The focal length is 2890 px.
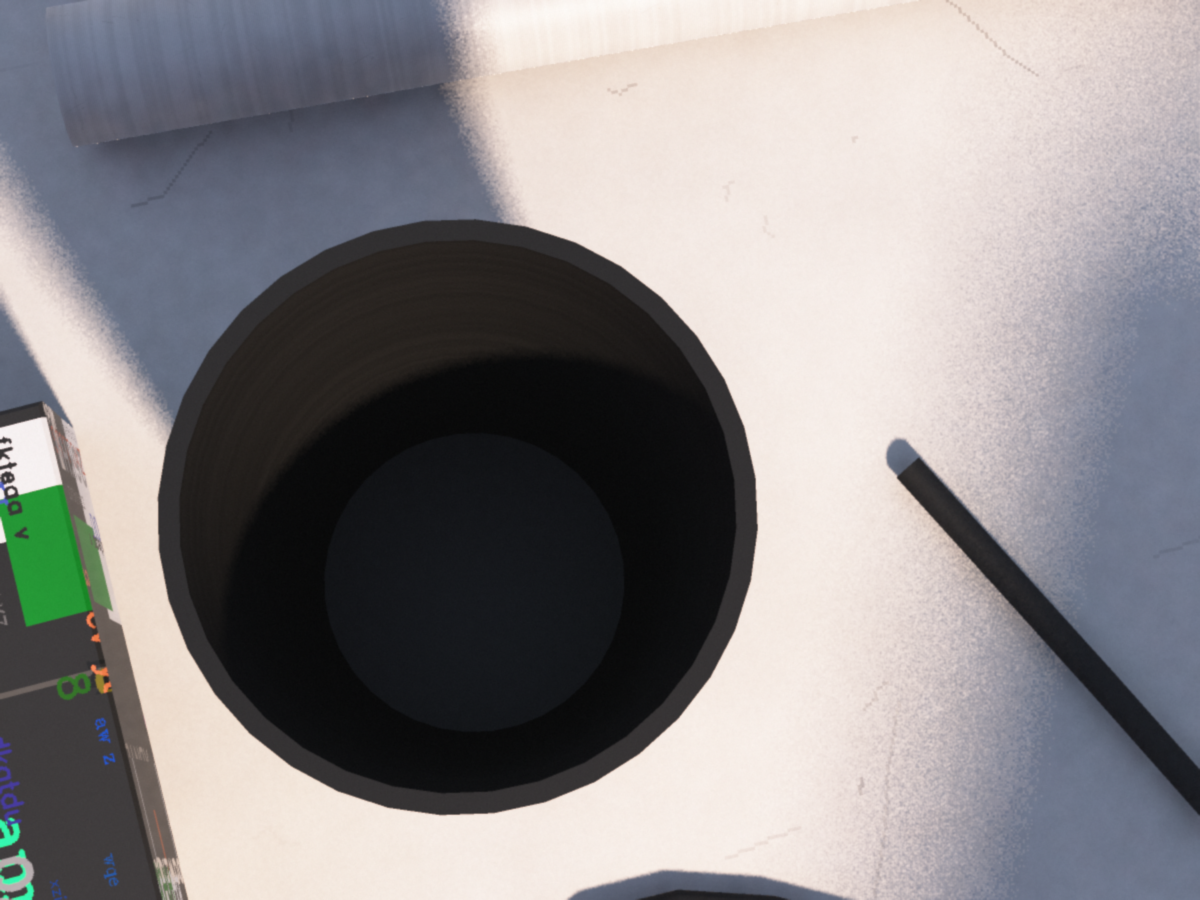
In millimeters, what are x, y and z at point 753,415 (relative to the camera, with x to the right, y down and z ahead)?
(27, -6, 513)

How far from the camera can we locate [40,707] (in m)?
0.468

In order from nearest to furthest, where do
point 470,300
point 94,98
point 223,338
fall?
point 223,338 < point 470,300 < point 94,98

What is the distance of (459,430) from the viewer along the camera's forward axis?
1.656ft

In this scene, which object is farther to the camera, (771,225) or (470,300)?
(771,225)

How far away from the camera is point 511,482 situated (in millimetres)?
506

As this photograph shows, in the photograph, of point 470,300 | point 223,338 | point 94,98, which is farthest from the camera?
point 94,98

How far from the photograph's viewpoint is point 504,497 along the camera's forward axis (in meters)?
0.506

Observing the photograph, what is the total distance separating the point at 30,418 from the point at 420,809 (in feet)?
0.390

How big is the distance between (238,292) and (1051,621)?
0.155m

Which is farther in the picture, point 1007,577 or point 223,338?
point 1007,577

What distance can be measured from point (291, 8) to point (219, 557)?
0.117 meters

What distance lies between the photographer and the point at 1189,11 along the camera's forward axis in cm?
52.5

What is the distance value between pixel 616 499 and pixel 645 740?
0.102m

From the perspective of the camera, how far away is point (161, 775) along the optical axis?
0.502 metres

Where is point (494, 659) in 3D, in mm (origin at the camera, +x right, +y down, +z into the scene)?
(-18, 36, 502)

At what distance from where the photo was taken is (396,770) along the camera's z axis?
415 millimetres

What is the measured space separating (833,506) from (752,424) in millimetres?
20

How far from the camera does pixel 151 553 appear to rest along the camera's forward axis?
507 millimetres

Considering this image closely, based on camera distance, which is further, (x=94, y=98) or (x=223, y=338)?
(x=94, y=98)

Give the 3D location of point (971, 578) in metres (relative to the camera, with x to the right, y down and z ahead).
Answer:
(0.066, 0.023, 0.510)

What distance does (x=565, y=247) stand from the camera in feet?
1.331

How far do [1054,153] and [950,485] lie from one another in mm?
64
